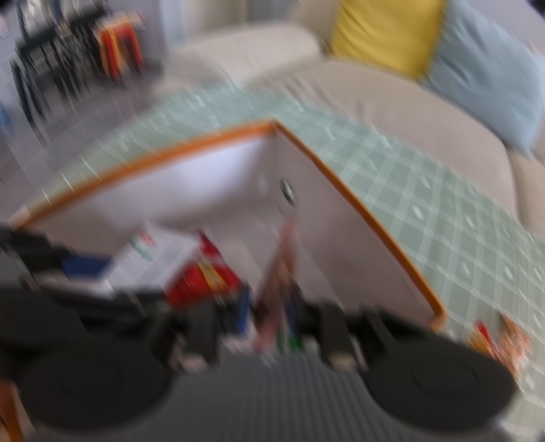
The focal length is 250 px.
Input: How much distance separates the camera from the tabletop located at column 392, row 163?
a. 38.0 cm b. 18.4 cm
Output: a
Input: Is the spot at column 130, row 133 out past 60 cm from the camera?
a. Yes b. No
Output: b
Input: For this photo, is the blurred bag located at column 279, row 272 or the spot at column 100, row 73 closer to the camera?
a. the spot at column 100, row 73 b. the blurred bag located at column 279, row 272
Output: b
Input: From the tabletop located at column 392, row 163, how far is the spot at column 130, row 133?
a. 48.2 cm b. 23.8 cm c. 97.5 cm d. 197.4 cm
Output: a
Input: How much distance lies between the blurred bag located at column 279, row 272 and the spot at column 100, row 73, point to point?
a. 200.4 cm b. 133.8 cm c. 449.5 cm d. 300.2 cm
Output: d
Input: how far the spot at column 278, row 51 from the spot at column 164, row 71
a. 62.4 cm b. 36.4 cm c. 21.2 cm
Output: b
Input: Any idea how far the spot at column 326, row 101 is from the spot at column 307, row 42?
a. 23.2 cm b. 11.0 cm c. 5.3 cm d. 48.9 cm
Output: d
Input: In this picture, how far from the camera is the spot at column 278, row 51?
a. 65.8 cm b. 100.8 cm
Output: a
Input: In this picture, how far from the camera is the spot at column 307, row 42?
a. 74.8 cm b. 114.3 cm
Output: a
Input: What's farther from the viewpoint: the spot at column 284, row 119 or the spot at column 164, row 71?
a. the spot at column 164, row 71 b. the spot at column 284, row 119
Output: a
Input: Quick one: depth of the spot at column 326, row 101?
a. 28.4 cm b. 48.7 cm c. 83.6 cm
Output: b
